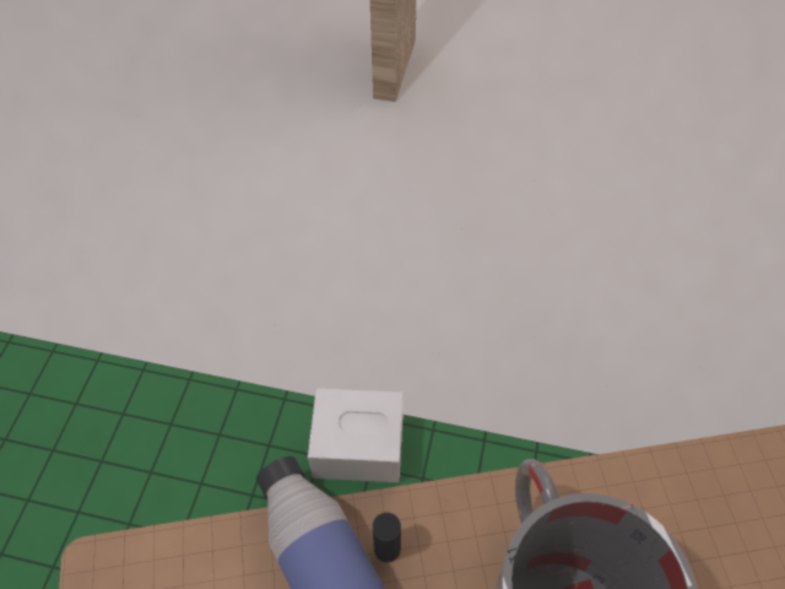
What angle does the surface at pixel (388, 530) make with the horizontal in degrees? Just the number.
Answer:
0
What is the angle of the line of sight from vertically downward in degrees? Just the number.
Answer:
34
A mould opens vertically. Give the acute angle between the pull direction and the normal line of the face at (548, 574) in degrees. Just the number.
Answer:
0
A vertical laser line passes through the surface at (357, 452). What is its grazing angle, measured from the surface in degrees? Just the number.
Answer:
89
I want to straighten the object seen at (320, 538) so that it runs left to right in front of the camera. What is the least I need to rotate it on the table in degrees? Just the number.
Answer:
60
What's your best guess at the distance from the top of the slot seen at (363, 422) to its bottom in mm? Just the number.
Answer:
3
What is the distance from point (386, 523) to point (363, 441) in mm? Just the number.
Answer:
62
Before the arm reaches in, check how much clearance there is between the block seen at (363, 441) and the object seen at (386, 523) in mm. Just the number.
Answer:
38
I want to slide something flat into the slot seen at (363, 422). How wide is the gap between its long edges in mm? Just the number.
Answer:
16
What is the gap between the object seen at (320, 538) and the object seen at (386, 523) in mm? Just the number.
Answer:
8
